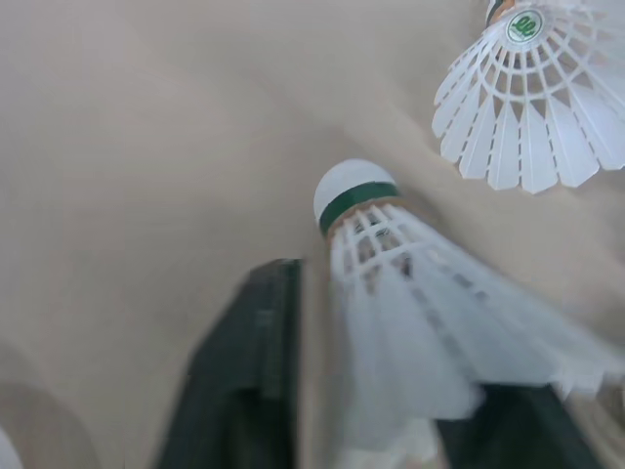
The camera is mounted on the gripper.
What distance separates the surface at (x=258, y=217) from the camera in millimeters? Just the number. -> 117
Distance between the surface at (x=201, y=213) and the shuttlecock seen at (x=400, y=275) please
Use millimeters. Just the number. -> 65
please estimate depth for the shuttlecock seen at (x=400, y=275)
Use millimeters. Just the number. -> 81
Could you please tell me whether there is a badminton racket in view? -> No, there is no badminton racket in view.
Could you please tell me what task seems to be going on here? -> Picking up shuttlecocks
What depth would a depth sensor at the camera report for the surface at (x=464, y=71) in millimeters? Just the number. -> 130
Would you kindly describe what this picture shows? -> A close-up view from above shows white shuttlecocks, one with a green band, on a plain beige-grey surface, with blurry dark gripper parts in the foreground.
